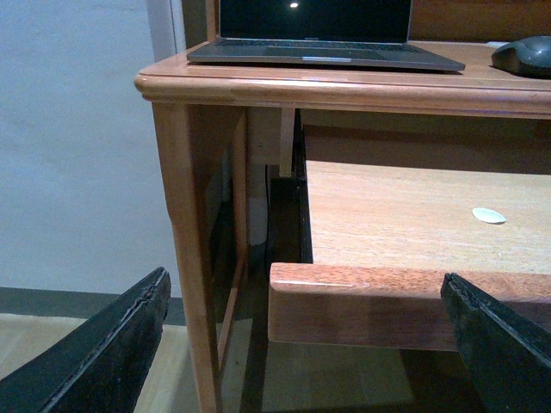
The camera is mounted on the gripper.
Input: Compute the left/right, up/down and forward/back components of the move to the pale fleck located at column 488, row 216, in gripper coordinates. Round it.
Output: Go 0.17 metres to the right, 0.07 metres down and 0.16 metres forward.
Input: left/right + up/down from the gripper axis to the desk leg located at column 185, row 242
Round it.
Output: The alignment correction needed for the desk leg located at column 185, row 242 in the tool frame is 0.12 metres to the left and 0.18 metres down.
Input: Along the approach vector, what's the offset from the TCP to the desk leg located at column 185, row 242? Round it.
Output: 0.27 metres or so.
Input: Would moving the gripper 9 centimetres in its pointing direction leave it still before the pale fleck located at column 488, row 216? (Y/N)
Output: Y
